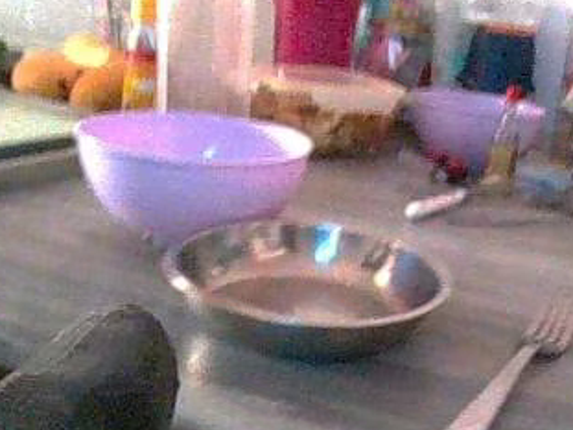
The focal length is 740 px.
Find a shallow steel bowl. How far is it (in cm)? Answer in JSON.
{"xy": [308, 285], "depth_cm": 40.9}
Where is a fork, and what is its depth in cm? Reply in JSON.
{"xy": [492, 395], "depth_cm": 33.4}
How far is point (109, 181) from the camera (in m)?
0.43
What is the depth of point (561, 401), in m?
0.34
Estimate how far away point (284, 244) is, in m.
0.43
